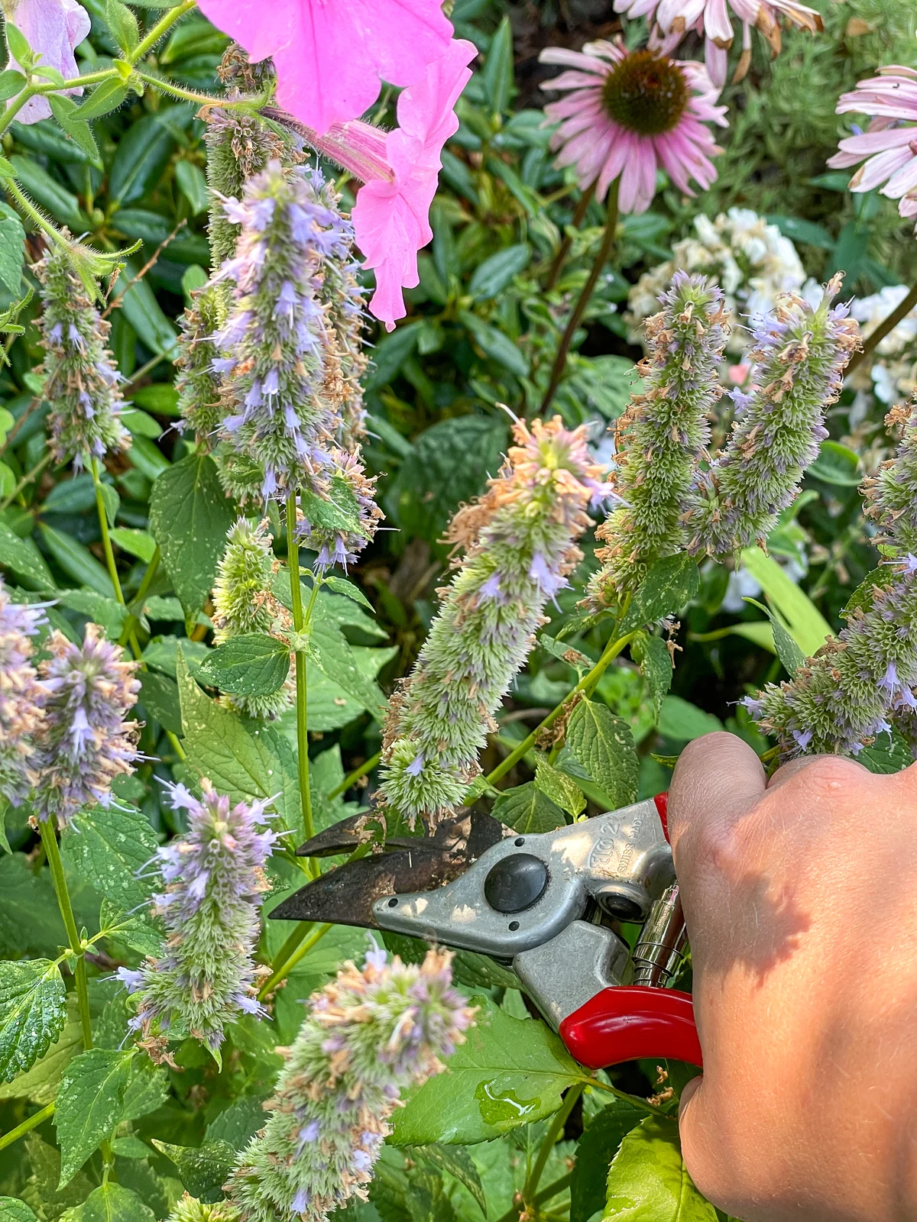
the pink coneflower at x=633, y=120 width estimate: 9.8 cm
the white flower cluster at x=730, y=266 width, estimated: 8.9 cm
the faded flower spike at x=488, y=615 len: 9.1 cm
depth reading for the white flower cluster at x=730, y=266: 85.5 cm
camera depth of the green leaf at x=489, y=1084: 42.6 cm
